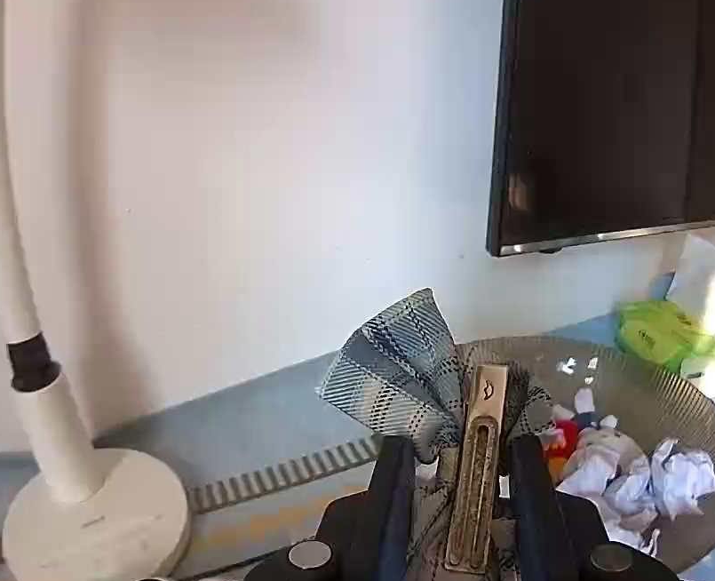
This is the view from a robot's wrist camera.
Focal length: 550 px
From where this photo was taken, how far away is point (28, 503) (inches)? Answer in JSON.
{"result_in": 13.9}
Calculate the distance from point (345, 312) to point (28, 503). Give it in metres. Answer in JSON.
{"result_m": 0.329}
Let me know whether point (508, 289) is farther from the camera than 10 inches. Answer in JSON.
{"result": true}
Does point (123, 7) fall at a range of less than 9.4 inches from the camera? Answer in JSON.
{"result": false}
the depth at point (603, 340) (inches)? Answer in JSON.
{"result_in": 23.9}
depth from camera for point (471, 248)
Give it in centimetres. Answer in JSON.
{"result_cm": 53.8}
